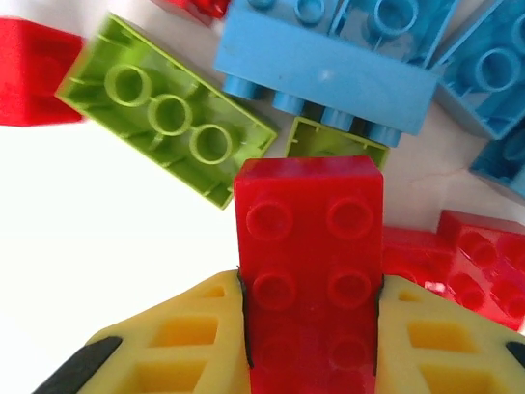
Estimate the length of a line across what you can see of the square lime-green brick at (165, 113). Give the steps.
Actual size ≈ 3.1 cm
Edges: (139, 150), (194, 73)
Size in the image = sqrt((194 - 139)^2 + (150 - 73)^2) = 95 px
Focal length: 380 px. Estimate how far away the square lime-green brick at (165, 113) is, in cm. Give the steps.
Distance = focal length * actual size / size in the image = 380 * 3.1 / 95 = 12.4 cm
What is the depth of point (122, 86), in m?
0.122
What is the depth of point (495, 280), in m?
0.131
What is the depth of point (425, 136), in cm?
14.3
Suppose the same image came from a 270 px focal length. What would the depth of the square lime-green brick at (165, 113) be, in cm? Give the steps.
Distance = focal length * actual size / size in the image = 270 * 3.1 / 95 = 8.8 cm
